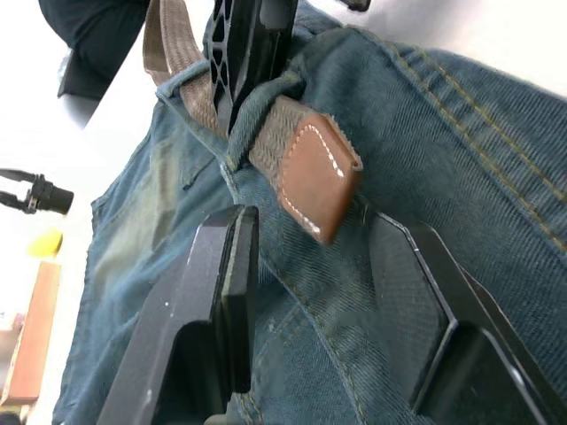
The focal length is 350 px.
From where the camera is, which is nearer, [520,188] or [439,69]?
[520,188]

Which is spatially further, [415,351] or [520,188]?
[520,188]

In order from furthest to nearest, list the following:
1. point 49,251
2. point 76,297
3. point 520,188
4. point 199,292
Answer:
1. point 49,251
2. point 76,297
3. point 520,188
4. point 199,292

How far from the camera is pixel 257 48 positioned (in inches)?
5.53

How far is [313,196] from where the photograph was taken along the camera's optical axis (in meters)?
0.103

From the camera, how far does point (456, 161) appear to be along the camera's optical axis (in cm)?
10.7

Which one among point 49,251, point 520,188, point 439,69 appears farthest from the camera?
point 49,251

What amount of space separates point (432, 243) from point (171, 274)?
0.172ft

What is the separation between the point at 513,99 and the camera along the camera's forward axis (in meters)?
0.104

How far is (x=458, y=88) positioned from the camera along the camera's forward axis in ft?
0.377

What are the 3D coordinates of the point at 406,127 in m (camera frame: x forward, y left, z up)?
(0.120, -0.044, 0.029)

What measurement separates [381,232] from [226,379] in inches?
1.87

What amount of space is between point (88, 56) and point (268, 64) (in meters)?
0.951

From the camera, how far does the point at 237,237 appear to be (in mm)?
73

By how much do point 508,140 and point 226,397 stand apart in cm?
10.1

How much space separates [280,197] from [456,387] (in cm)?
7.7

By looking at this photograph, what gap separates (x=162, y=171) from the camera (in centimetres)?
34.9

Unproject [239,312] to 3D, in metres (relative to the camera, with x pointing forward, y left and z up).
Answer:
(0.061, 0.007, -0.018)

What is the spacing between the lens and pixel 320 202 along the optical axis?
10.0 cm

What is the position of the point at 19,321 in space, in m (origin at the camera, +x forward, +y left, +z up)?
(0.497, 0.374, -0.161)

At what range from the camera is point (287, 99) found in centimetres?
13.6

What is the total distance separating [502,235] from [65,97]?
1064mm

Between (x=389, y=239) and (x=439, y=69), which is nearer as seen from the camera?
(x=389, y=239)
